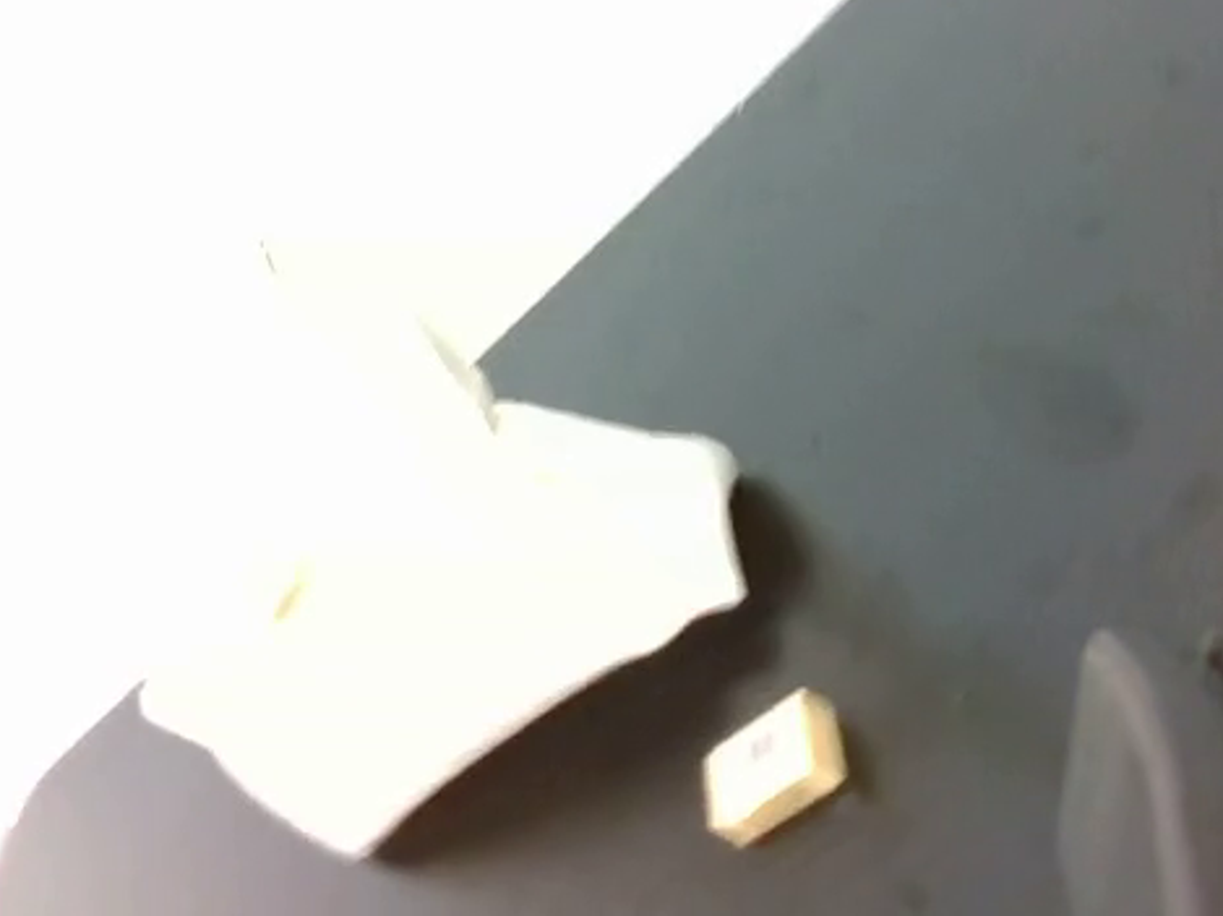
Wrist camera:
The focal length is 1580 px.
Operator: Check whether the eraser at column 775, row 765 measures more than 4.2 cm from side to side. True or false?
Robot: False.
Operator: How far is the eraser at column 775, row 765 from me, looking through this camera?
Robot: 40.2 cm.
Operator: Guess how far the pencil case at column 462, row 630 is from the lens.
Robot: 48.5 cm.
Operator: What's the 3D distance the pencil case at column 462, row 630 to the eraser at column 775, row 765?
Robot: 11.9 cm.
